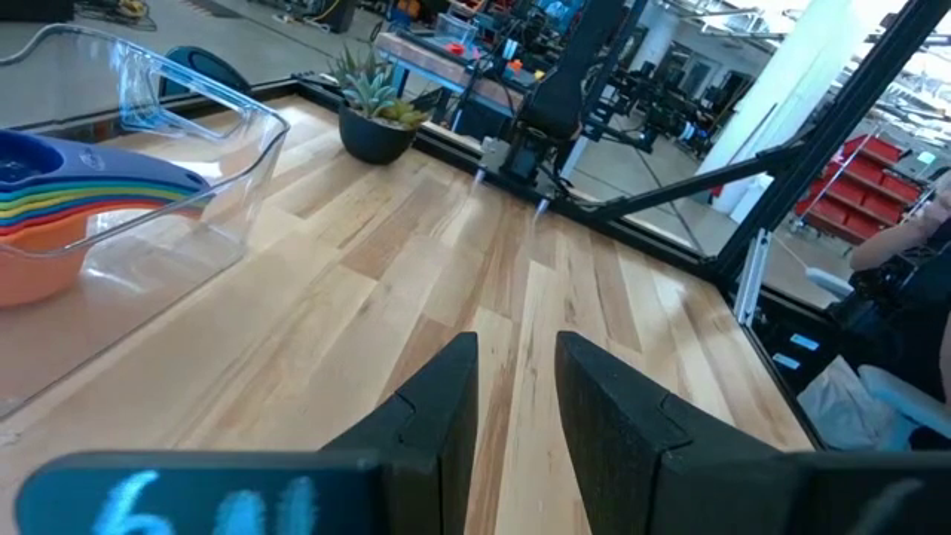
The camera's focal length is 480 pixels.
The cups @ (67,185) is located 269 mm from the end effector's fingertips.
